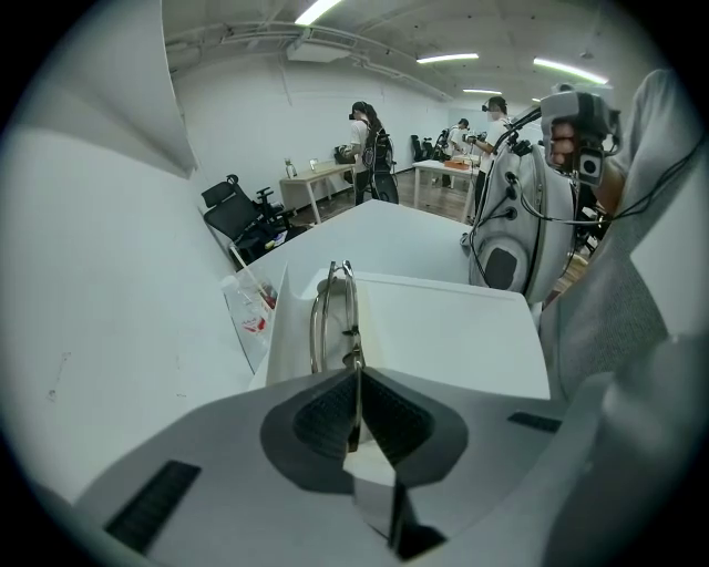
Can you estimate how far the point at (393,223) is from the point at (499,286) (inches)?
about 20.9 in

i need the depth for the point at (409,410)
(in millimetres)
about 64 mm

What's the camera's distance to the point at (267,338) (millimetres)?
about 331 mm

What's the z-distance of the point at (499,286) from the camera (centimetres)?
about 33.9 cm

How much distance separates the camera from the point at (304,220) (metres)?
about 2.995 m

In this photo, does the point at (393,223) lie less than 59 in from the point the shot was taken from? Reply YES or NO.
YES

